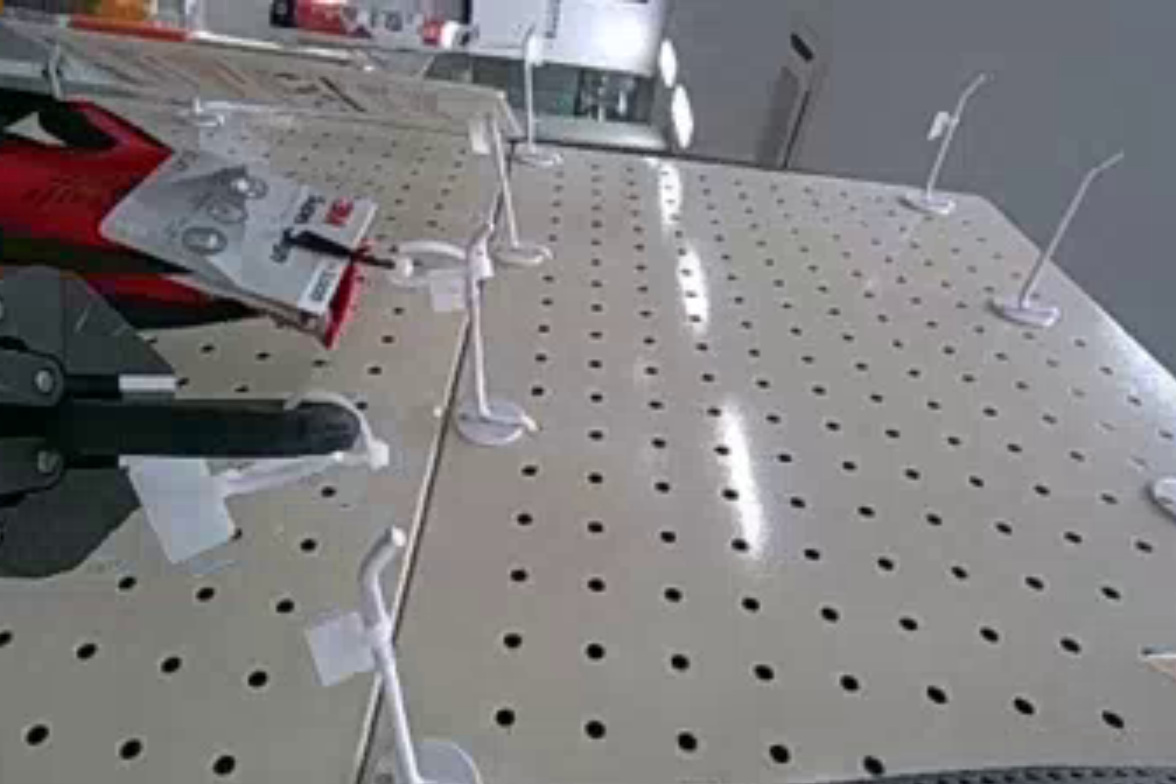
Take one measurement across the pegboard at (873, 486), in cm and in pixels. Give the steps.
Physical size ≈ 32.8 cm
Opposite edges: (435, 486), (1146, 486)
Apparent size = 1146 - 435 = 711 px
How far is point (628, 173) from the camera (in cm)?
61.8
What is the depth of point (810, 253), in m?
0.521
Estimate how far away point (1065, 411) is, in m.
0.392
